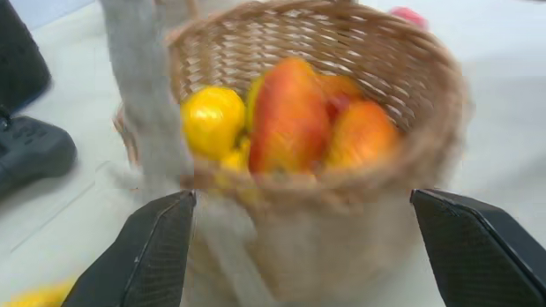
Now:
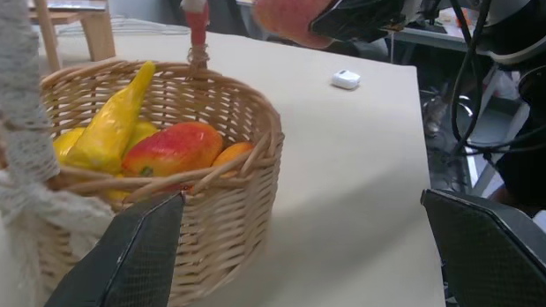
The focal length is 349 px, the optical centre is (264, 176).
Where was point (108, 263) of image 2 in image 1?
on the gripper
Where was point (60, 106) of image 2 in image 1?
[191, 63]
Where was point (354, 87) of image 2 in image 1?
out of view
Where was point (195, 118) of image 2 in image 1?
[336, 66]
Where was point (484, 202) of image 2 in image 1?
on the gripper
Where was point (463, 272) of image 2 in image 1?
on the gripper
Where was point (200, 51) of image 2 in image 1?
out of view
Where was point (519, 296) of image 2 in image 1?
on the gripper
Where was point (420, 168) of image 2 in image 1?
out of view
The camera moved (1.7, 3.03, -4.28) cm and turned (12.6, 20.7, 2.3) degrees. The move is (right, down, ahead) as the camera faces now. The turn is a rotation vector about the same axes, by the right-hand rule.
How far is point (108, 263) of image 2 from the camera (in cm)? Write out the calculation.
Match in image 1: it moves with the camera, so can't triangulate
Depth ≈ 6.2 cm
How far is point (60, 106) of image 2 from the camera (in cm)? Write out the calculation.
Match in image 1: (191, 63)
Lens distortion: small
Without the rotation = (191, 63) rotated by (-12.6, -20.7, -2.3) degrees = (45, 139)
Shift in y = 139 - 106 = 33 px
Pixels from centre = 139 - 176 = -37 px
Depth = (focal length × move down - pixels from centre × move ahead) / shift = (349 × 3.03 - (-37) × (-4.28)) / 33 = (1057.47 - 158.36) / 33 = 899.11 / 33 = 27.2 cm
